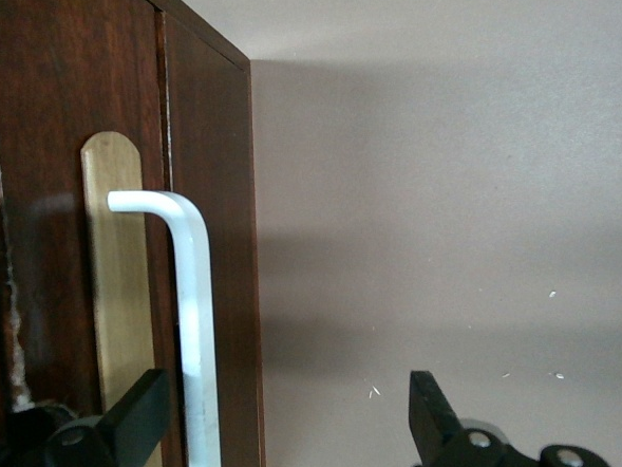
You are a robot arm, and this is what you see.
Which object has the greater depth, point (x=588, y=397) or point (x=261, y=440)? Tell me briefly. The farther one is point (x=261, y=440).
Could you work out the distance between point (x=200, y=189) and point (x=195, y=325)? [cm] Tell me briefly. It comes to 9.3 cm.
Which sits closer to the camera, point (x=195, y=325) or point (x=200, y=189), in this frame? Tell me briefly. Should be point (x=195, y=325).
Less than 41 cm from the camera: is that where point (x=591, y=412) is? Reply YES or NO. YES
